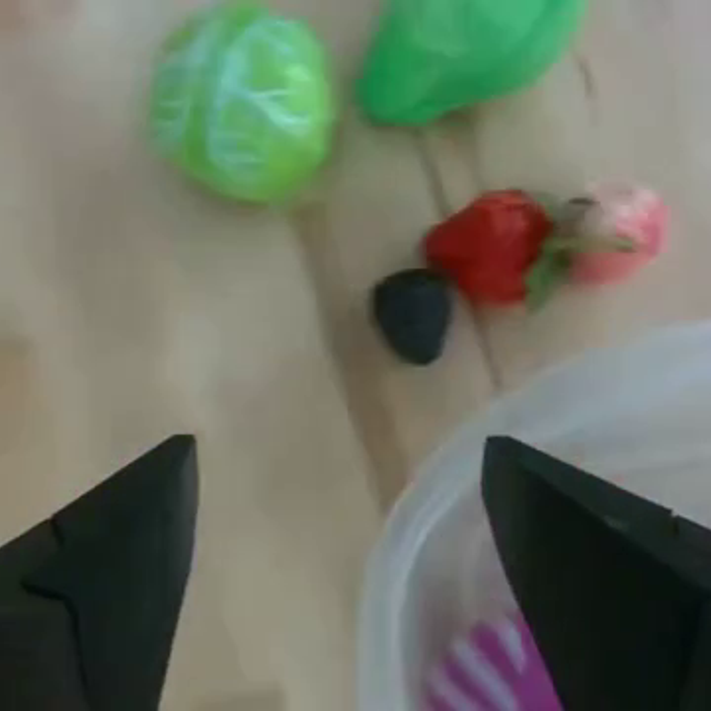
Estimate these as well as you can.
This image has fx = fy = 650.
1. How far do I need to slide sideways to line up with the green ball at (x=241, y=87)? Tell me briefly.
About 0.024 m to the left.
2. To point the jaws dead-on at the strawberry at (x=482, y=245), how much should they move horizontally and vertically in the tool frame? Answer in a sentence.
You'd move 0.039 m to the right and 0.023 m up.
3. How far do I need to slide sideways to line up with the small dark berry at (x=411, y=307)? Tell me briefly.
About 0.021 m to the right.
